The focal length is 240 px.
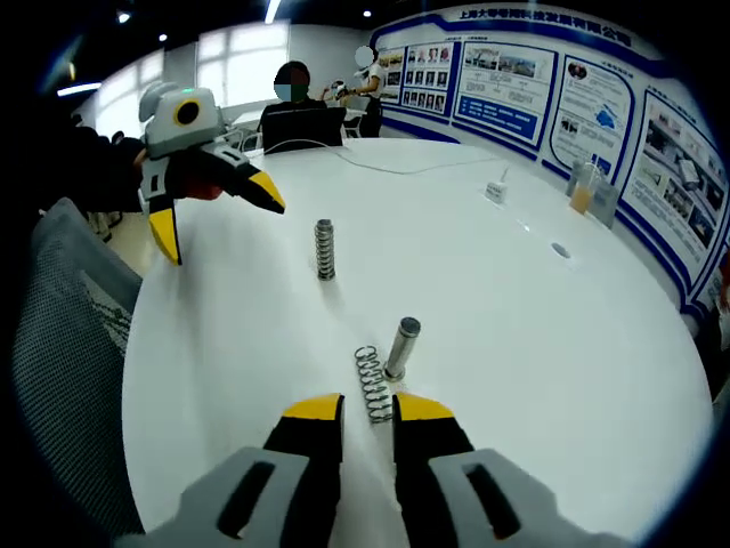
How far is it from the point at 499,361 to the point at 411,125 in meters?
3.671

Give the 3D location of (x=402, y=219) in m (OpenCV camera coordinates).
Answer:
(0.044, -0.083, 0.310)

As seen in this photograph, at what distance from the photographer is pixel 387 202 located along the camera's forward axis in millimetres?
345

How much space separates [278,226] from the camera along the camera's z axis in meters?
0.280

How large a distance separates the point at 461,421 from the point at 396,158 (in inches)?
22.58

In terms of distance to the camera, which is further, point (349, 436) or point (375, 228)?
point (375, 228)

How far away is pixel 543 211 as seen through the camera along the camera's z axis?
0.432m

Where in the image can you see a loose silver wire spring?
(371, 383)

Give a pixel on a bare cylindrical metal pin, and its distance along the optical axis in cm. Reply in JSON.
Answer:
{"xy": [402, 346], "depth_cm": 12.3}

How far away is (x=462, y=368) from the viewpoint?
0.533 feet

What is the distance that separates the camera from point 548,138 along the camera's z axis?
134.3 cm

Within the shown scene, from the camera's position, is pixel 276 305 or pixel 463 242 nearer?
pixel 276 305

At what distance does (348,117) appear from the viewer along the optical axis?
1.755 meters

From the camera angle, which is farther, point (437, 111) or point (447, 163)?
point (437, 111)

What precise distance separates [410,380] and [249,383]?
0.111 meters

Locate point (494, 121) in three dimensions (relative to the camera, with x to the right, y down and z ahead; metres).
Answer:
(1.257, -1.613, 1.769)

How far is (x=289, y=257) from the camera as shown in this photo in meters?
0.238

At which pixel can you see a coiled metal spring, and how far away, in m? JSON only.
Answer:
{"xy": [325, 247], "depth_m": 0.193}

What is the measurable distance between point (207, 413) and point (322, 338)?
0.104m

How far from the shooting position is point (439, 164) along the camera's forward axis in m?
0.541
